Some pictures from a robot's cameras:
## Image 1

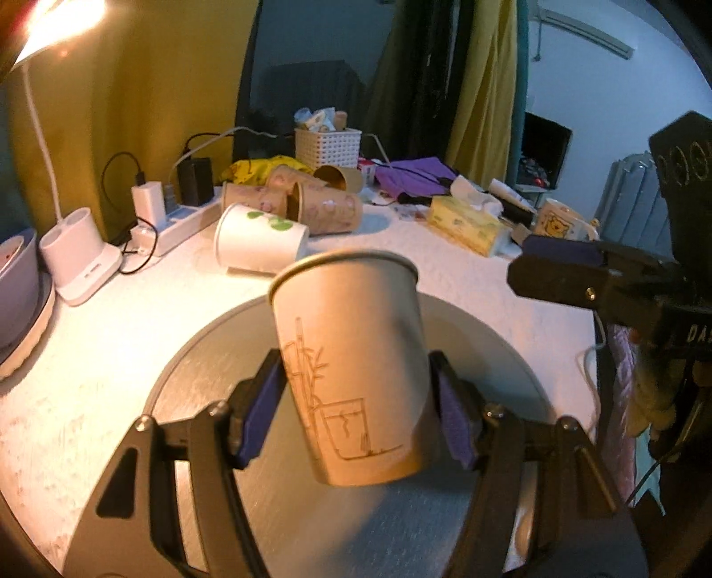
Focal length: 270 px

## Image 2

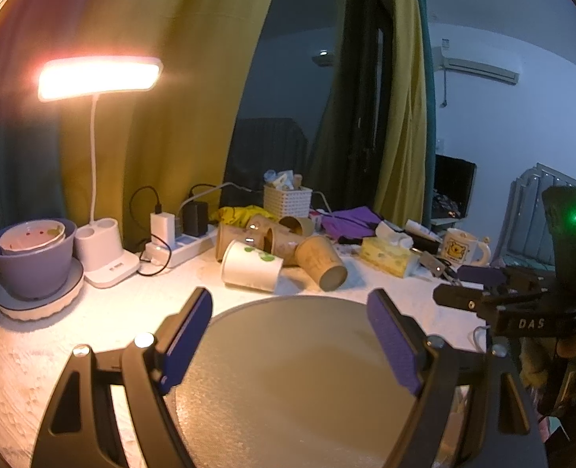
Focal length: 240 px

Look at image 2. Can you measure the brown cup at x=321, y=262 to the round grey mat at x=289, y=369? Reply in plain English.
Between the brown cup at x=321, y=262 and the round grey mat at x=289, y=369, the distance is 18.8cm.
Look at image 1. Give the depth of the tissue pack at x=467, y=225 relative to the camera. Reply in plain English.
From the lens, the tissue pack at x=467, y=225 is about 35.4cm away.
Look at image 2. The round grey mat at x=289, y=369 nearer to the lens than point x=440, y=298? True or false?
false
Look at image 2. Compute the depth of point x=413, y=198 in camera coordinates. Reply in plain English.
The camera depth at point x=413, y=198 is 114.0cm.
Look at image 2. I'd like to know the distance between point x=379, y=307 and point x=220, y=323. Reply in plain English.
The segment joining point x=379, y=307 and point x=220, y=323 has a length of 22.7cm.
